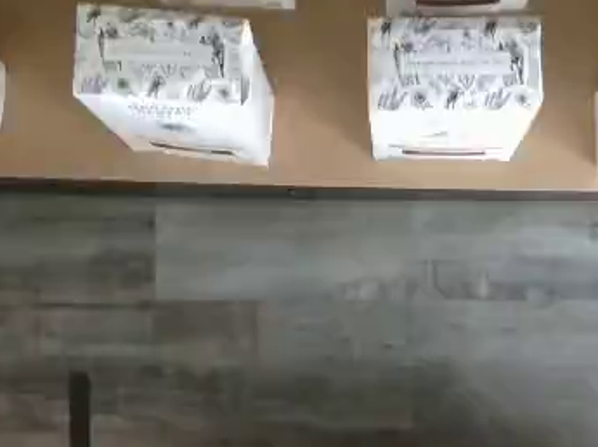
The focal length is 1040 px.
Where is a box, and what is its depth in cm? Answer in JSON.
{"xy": [456, 82], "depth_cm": 73.5}
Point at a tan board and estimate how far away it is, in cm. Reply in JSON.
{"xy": [312, 44], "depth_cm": 91.8}
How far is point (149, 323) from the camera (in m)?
0.992
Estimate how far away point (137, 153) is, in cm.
92.3
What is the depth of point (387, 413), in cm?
98.4
